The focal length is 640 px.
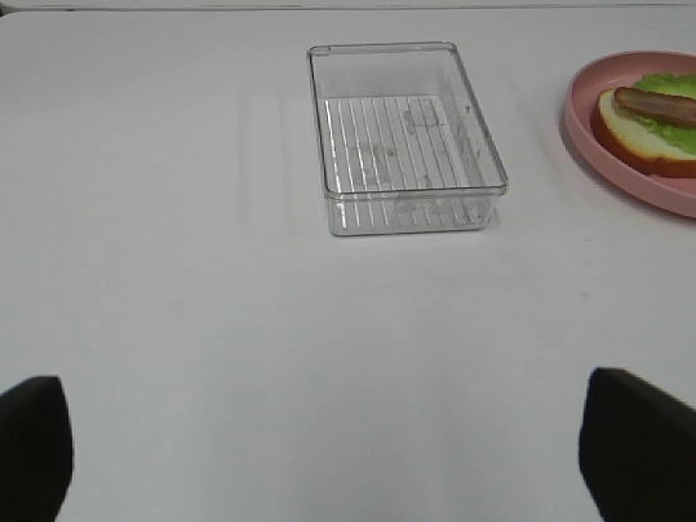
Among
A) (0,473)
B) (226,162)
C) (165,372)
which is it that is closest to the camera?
(0,473)

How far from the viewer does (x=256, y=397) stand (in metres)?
0.394

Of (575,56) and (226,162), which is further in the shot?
(575,56)

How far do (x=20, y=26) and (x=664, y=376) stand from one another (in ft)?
2.183

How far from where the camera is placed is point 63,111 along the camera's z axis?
56.3 centimetres

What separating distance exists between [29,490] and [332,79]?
20.61 inches

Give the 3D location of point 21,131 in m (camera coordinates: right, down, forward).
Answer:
(-0.282, -0.112, 0.543)

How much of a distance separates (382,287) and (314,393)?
97 mm

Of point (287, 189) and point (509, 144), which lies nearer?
point (287, 189)

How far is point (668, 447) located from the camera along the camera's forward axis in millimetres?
98

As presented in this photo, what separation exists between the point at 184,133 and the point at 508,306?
1.015 feet

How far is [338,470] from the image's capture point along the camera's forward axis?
366mm

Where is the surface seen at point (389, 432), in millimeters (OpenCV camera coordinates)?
(24, 102, 383)

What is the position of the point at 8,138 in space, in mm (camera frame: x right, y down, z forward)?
(-289, -104, 535)

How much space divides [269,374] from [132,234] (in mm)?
161

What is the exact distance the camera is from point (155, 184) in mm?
510

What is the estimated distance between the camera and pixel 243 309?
0.436 m

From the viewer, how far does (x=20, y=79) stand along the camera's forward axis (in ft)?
1.932

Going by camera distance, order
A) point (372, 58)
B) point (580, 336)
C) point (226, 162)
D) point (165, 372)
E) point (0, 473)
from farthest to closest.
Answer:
point (372, 58)
point (226, 162)
point (580, 336)
point (165, 372)
point (0, 473)

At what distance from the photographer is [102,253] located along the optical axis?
461mm

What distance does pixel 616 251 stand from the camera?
1.603 ft

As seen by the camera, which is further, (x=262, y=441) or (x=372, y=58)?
(x=372, y=58)

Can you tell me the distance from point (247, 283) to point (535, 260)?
213 millimetres
